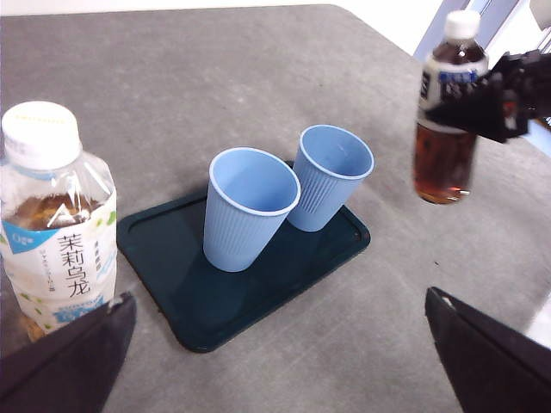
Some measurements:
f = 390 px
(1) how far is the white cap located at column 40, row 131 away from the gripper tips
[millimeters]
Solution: Approximately 136 mm.
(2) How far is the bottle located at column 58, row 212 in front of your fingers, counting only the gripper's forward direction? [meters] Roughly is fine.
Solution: 0.08 m ahead.
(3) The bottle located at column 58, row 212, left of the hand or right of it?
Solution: Hmm, left.
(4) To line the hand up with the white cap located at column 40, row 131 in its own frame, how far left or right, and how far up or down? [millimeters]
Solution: You'd move 108 mm left and 41 mm up.
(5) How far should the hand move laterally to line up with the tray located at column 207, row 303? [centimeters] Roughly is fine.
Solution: It's 7 cm left.
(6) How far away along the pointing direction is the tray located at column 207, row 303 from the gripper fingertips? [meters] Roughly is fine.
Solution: 0.21 m along the approach axis.
